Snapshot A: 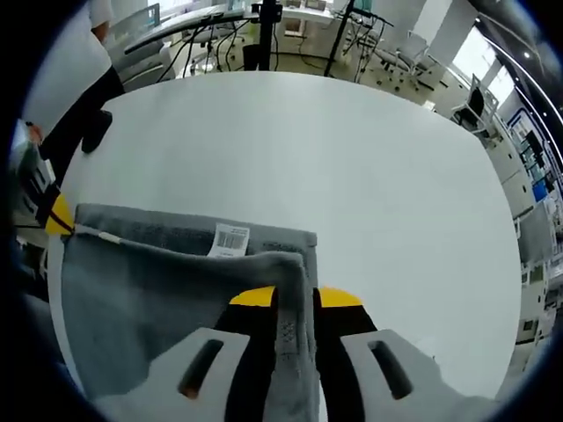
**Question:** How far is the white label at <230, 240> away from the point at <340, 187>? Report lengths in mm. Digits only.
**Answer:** 124

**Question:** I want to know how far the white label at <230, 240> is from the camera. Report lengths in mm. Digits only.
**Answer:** 154

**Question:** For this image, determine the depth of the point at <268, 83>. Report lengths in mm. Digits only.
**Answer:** 262

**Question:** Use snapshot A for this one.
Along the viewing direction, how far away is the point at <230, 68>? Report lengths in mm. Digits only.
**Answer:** 1493

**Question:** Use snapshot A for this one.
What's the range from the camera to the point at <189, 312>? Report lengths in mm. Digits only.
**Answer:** 120

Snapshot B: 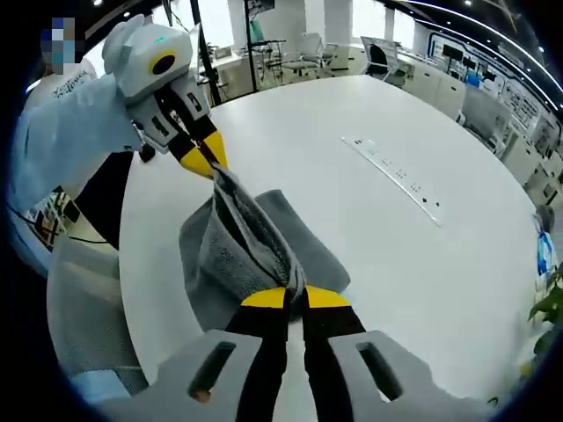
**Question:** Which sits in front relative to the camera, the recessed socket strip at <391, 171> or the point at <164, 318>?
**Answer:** point at <164, 318>

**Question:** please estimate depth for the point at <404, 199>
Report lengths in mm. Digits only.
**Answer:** 287

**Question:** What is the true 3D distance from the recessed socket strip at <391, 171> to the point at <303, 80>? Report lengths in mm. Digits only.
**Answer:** 3127

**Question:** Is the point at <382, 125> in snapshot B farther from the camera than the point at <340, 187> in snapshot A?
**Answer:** Yes

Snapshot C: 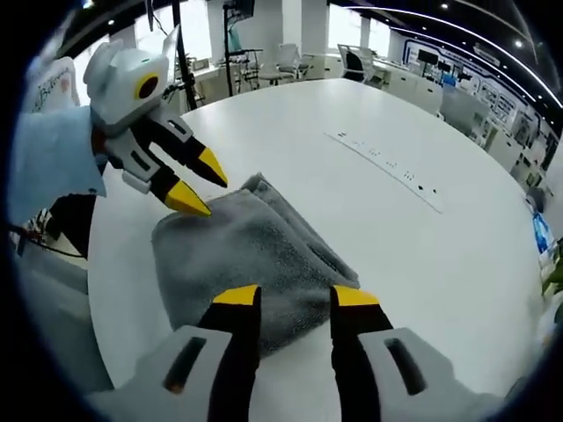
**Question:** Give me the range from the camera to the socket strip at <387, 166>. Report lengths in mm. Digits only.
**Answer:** 302

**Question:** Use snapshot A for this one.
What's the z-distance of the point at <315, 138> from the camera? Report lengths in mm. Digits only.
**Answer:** 219

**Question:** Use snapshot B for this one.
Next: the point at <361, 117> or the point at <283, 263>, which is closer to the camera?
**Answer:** point at <283, 263>

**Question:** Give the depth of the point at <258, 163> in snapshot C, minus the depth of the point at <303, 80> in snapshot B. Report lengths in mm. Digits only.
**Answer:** -2352

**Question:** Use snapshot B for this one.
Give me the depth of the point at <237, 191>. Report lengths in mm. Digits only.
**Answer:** 158

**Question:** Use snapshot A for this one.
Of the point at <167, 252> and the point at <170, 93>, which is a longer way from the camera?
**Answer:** point at <170, 93>

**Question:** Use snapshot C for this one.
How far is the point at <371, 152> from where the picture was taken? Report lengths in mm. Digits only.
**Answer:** 329

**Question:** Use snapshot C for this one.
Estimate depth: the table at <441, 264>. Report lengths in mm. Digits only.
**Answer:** 175

